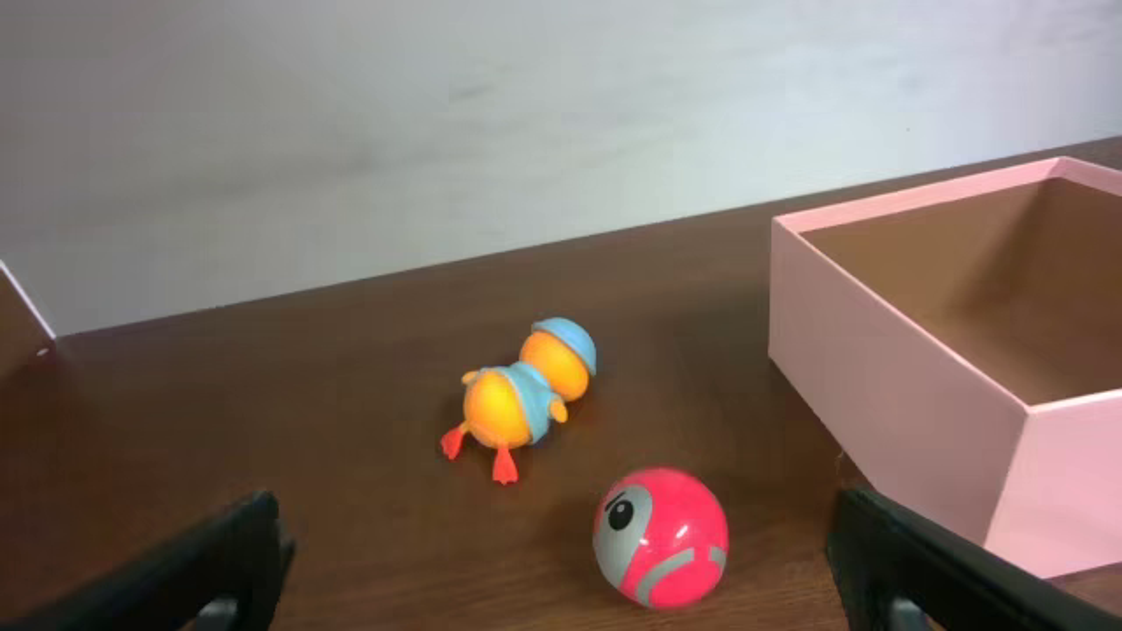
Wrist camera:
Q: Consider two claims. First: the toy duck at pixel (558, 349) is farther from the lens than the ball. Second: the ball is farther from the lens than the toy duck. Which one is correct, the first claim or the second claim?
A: the first claim
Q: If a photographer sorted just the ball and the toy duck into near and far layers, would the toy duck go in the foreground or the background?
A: the background
